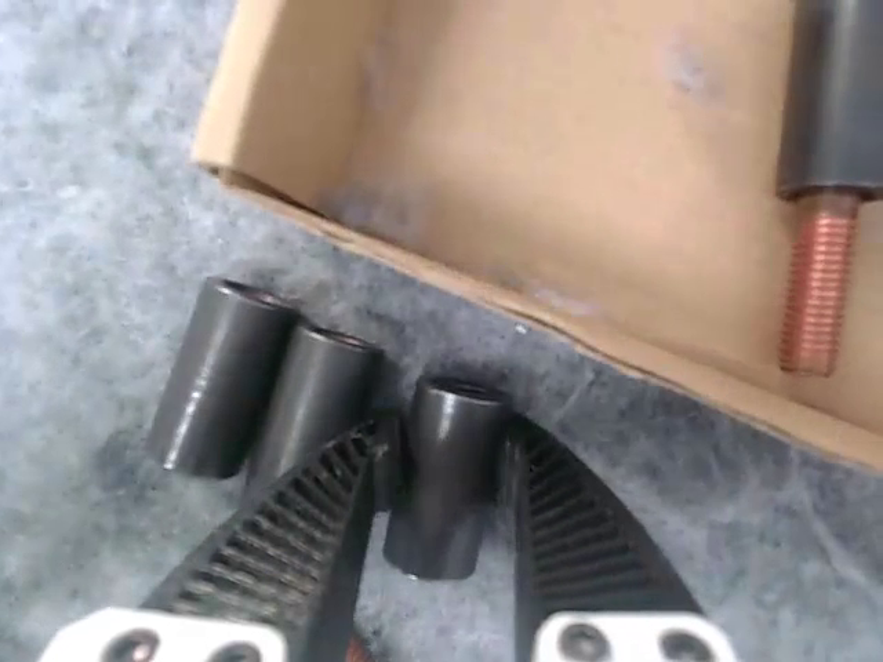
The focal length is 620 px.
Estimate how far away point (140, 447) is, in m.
0.141
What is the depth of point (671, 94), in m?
0.126
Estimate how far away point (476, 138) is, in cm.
12.9
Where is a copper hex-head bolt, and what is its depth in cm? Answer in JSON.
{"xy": [825, 213], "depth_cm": 11.4}
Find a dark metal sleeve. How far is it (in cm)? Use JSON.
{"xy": [218, 386], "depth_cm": 12.3}
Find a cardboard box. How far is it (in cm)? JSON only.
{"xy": [559, 162], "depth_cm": 12.8}
